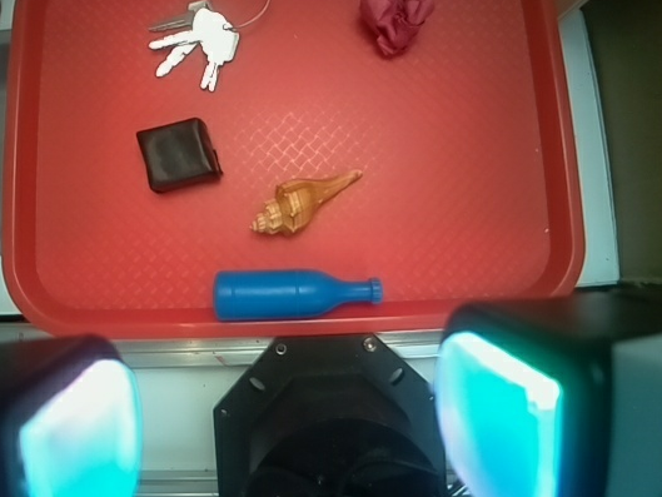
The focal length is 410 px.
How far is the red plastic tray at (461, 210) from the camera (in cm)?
29.5
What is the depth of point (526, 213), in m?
0.30
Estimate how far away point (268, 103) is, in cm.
30.3
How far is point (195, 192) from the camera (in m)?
0.29
